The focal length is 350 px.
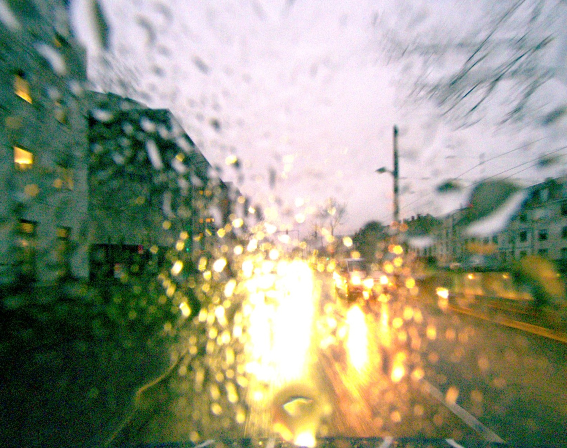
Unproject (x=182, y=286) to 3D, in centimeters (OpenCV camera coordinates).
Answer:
(-560, 353, 1885)

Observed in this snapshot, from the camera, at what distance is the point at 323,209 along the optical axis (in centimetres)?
4548

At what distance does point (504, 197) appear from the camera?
224ft

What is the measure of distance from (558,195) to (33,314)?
62295 millimetres

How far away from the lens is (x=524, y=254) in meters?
56.9

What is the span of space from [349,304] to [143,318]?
873 centimetres

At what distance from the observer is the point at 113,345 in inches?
250

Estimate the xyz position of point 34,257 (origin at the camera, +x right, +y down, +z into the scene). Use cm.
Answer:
(-1216, 164, 1645)

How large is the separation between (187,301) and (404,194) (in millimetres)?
12520

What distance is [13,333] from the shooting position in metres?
6.37

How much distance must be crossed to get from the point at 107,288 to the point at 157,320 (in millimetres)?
10696

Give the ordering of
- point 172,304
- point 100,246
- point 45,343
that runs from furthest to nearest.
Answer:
point 100,246 → point 172,304 → point 45,343

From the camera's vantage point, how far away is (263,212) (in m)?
46.0

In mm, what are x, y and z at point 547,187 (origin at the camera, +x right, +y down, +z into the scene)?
(38491, -5094, 52592)

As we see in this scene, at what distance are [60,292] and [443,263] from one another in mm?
60161

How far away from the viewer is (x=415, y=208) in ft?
151

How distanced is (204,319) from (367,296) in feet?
25.7

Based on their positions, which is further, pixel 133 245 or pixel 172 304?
pixel 133 245

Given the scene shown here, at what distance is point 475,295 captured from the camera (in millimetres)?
10304

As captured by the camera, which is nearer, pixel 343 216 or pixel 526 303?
pixel 526 303

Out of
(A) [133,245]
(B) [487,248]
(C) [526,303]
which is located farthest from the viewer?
(B) [487,248]

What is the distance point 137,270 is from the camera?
124 feet

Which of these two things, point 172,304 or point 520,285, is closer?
point 520,285
